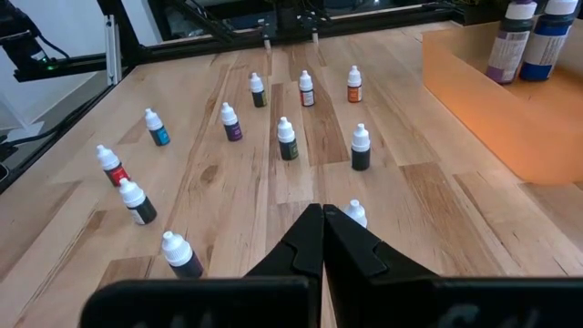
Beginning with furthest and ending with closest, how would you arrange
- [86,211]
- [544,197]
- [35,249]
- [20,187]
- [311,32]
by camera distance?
[311,32] → [20,187] → [86,211] → [35,249] → [544,197]

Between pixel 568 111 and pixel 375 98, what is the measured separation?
21.3 centimetres

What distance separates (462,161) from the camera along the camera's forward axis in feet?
0.946

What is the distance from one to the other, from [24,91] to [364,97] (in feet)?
8.936

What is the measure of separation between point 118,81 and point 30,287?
19.01 inches

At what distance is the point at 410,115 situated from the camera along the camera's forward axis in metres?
0.367

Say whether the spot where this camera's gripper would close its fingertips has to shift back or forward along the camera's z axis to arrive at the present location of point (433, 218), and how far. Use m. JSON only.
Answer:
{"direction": "forward", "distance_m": 0.131}

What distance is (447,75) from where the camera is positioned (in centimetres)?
34.6

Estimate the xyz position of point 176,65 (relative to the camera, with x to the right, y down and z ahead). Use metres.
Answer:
(-0.259, -0.224, 0.660)

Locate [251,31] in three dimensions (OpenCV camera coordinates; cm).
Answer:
(-9.4, -31.0, 68.4)

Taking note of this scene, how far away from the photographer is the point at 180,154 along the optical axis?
1.199 feet

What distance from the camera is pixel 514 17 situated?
349 mm

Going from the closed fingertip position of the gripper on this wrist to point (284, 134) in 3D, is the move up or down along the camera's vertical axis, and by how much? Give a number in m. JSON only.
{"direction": "up", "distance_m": 0.051}

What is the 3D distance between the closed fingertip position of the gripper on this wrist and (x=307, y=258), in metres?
0.045

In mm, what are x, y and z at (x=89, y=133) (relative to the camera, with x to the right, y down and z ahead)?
(-306, -48, 444)

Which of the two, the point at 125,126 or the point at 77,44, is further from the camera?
the point at 77,44

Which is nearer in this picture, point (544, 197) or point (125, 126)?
point (544, 197)

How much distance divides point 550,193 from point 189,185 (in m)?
0.331

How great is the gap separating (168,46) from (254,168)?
0.519 metres

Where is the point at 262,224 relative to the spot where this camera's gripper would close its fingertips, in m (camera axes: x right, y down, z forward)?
(-0.036, 0.033, 0.149)

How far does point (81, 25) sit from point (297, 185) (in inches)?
114.28

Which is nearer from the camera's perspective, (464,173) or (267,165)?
(464,173)

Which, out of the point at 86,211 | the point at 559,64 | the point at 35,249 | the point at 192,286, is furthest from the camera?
the point at 559,64

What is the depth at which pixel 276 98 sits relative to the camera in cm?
45.3

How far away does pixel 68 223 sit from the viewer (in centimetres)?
29.1

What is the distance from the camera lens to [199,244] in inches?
9.85

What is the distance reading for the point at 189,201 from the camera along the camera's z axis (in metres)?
0.295
